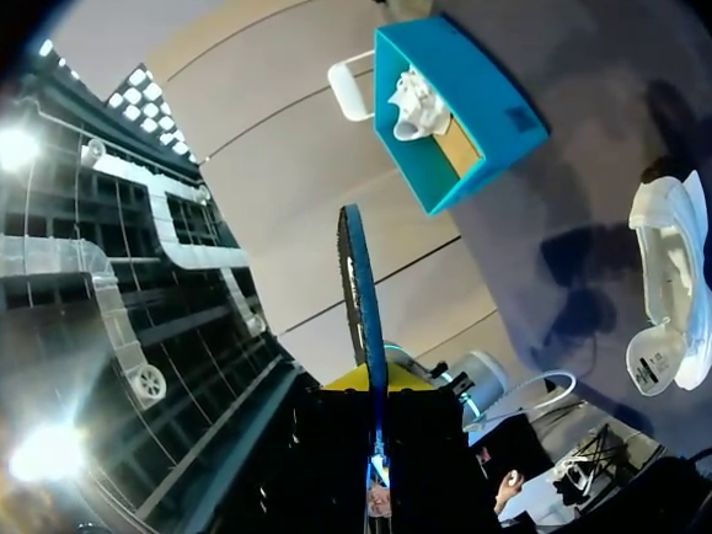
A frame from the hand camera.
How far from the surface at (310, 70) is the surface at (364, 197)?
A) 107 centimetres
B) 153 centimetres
A

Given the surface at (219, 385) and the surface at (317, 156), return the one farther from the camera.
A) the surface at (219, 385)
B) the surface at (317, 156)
A

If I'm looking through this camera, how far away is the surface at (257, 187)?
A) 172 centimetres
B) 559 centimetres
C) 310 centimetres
A

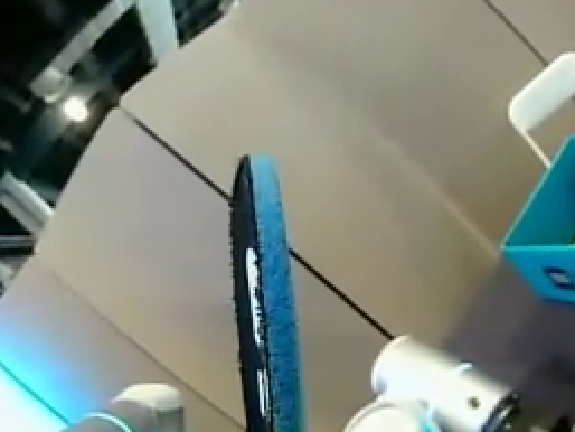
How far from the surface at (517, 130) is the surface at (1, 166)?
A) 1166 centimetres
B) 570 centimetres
B

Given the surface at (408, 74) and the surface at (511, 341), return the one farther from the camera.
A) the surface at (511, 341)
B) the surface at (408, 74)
B

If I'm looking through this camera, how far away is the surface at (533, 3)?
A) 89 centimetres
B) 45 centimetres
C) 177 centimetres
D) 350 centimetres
C

